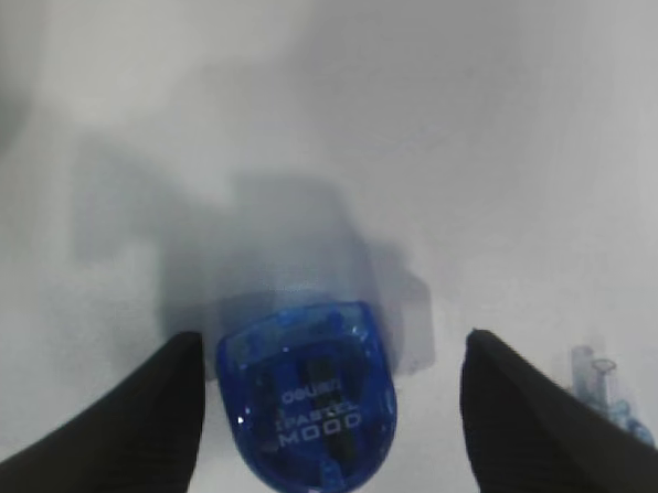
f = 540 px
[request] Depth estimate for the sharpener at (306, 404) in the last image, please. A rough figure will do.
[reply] 4 inches
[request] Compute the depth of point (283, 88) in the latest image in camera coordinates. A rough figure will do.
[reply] 5 inches
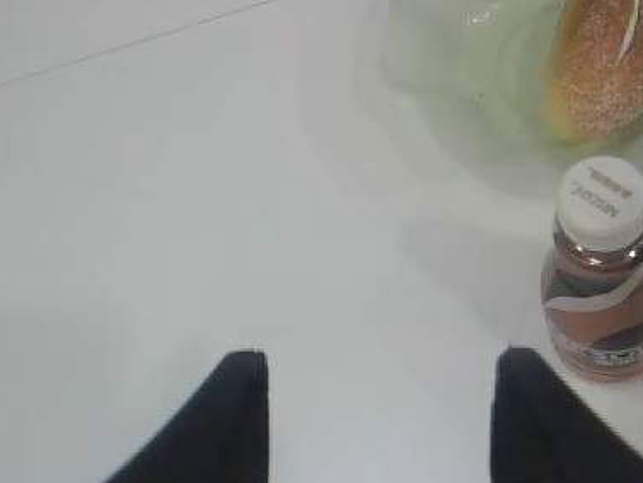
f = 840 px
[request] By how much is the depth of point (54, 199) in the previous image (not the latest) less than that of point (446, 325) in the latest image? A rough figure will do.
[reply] 14 inches
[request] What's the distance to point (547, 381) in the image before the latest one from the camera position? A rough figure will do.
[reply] 4 inches
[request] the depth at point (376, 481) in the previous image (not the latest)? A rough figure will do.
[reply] 5 inches
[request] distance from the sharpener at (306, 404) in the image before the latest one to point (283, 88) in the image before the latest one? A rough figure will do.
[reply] 3 inches
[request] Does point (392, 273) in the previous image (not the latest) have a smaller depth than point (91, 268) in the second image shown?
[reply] Yes
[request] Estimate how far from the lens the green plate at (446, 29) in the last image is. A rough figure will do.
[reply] 20 inches
